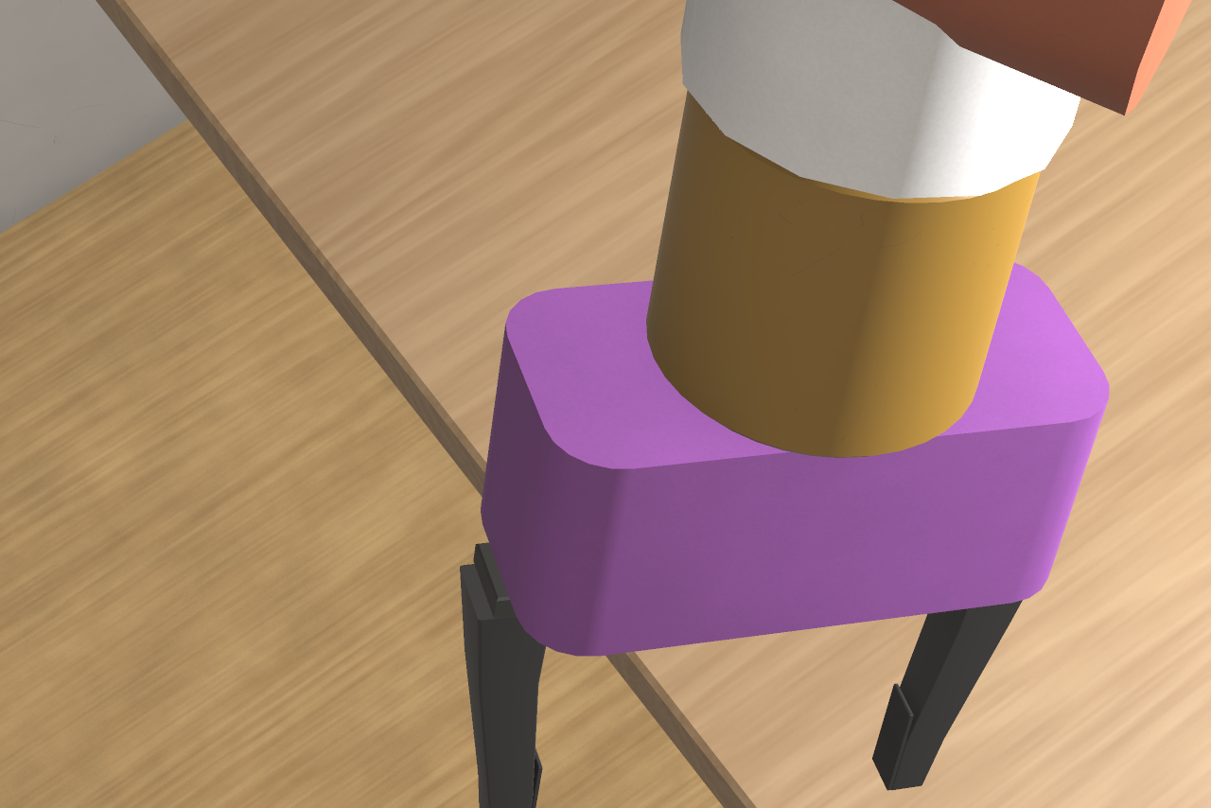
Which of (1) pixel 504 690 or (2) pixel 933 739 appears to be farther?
(2) pixel 933 739

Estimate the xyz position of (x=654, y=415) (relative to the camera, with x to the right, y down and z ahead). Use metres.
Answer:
(0.009, 0.002, 0.500)

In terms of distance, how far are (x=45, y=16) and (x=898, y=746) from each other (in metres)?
1.009

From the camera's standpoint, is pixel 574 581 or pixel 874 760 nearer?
pixel 574 581

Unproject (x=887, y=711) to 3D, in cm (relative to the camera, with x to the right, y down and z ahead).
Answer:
(6.7, 7.3, 61.4)

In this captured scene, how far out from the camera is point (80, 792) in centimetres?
148.5

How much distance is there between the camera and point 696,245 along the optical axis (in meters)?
0.482

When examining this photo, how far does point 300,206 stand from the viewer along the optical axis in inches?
32.85

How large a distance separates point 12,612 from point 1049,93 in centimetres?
117.6

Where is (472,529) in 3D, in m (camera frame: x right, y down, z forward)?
(-0.080, 0.075, 1.552)

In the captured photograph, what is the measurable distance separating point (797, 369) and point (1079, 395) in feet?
0.239

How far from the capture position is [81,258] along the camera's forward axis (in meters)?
1.628

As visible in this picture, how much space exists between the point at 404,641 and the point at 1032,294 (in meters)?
1.012

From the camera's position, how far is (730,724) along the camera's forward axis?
30.03 inches

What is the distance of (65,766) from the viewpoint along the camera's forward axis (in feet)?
4.892

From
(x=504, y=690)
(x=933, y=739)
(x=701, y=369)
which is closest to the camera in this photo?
(x=701, y=369)

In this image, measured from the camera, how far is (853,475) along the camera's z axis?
19.97 inches

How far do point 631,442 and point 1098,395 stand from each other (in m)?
0.099

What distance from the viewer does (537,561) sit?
0.511m

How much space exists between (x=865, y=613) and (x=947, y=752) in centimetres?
23.5

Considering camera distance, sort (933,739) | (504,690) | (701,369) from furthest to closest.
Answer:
(933,739) > (504,690) > (701,369)

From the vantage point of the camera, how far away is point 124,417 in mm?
1583
